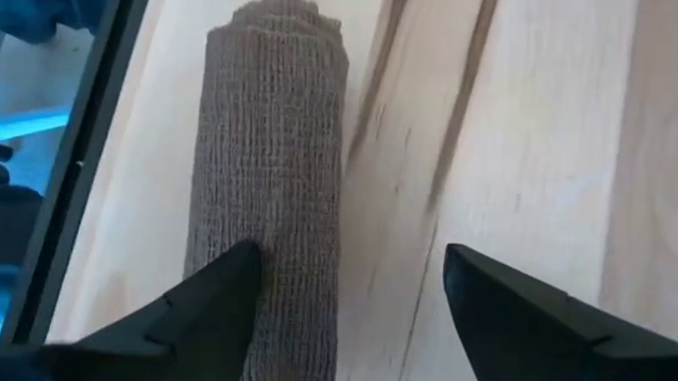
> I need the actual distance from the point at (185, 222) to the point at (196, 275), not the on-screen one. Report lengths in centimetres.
7.1
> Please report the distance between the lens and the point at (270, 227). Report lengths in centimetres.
10.2
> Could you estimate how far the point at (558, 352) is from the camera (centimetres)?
6.6
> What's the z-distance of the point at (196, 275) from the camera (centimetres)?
8.1
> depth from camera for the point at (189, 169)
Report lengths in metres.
0.150
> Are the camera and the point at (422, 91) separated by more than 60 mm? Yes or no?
yes
